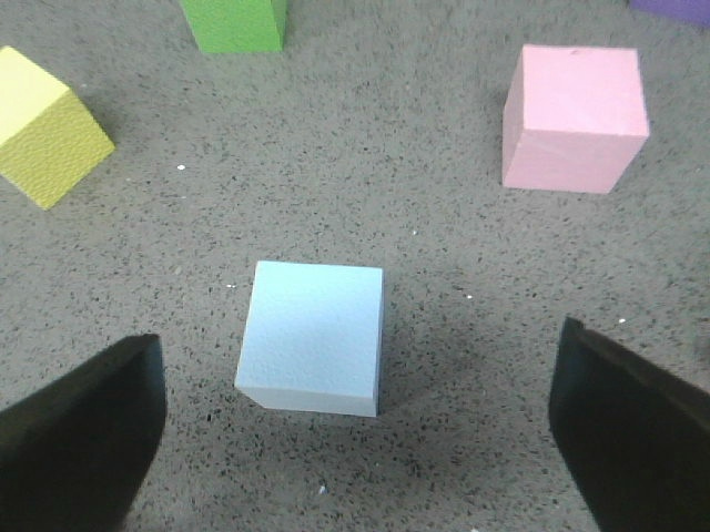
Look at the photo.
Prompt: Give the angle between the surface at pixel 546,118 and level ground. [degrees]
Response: 0

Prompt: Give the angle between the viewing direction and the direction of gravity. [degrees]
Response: 23

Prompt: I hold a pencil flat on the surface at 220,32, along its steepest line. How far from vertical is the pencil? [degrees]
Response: 1

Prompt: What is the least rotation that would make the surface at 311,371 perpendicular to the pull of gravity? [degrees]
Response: 2

